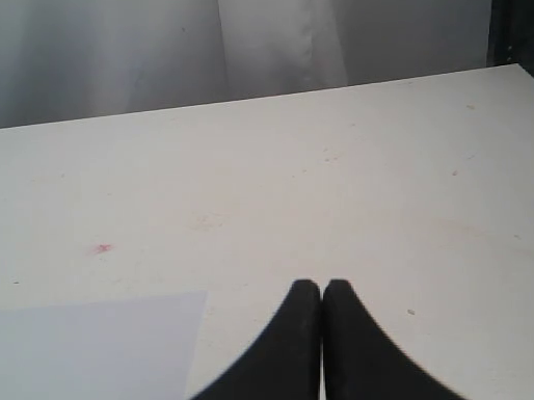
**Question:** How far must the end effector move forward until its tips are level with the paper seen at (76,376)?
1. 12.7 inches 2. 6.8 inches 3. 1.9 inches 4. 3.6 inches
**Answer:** 2

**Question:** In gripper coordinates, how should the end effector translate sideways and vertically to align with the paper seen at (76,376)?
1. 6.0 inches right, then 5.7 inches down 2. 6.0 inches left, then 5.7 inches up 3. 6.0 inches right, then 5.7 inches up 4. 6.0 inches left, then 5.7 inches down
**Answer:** 4

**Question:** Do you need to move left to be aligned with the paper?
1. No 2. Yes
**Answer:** 2

